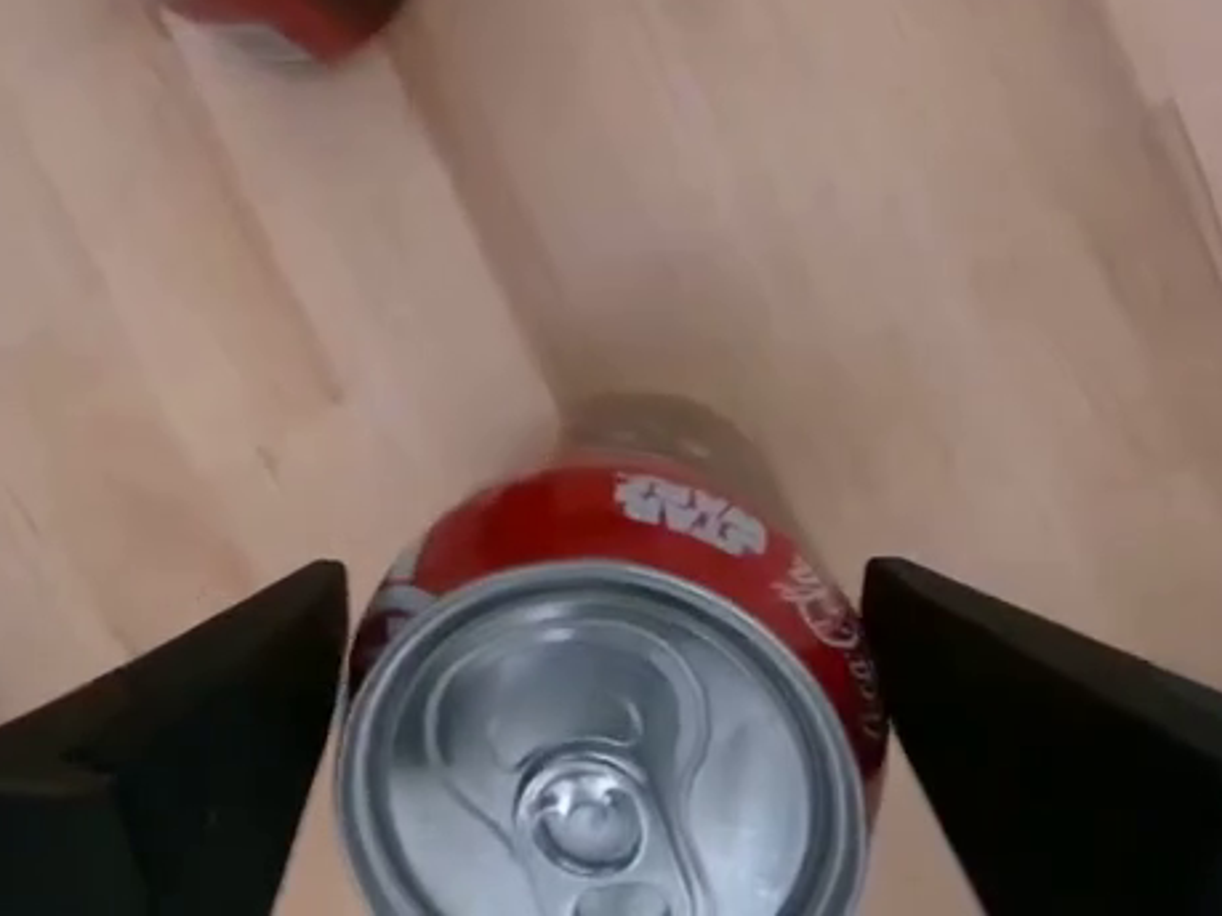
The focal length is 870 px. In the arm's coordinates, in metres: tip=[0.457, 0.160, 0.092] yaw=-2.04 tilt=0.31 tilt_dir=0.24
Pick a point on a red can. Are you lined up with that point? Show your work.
Red can: pixel (605, 677)
Where the gripper would land: (615, 589)
Offset right in the picture: about 0.001 m
Offset up in the picture: about 0.000 m
Picture right, in the arm's axes = (cos(yaw), sin(yaw)) = (cos(-2.04), sin(-2.04)) = (-0.452, -0.892)
Picture up, in the arm's axes = (-sin(yaw), cos(yaw)) = (0.892, -0.452)
Move = offset right * picture right + offset up * picture up = 0.001 * (-0.452, -0.892) + 0.000 * (0.892, -0.452) = (0.000, -0.001) m
New position = tip + move = (0.457, 0.160) + (0.000, -0.001) = (0.457, 0.159) m
Distance to move = sqrt(0.000^2 + (-0.001)^2) = 0.001 m
Lined up (within 0.02 m)? 0.001 < 0.02, so yes
